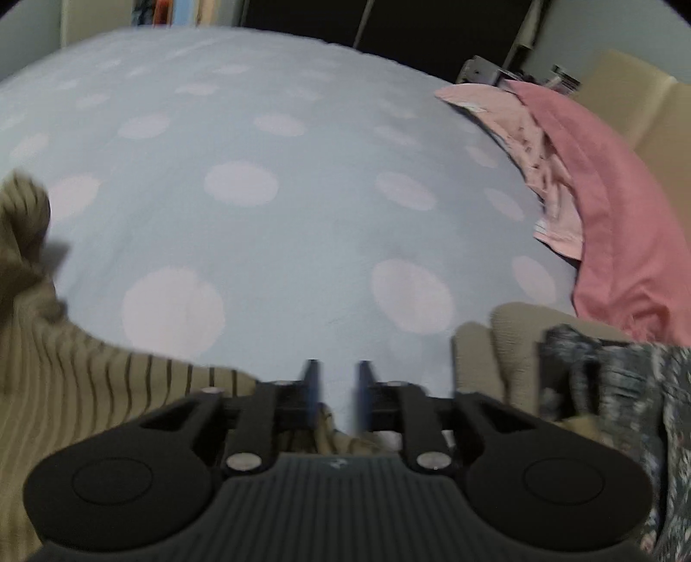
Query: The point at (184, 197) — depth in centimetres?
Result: 23.8
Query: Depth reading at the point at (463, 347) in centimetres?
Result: 20.7
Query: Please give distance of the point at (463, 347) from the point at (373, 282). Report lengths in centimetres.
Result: 8.0
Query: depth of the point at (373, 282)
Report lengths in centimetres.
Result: 23.7
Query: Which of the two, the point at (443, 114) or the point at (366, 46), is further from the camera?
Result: point at (366, 46)
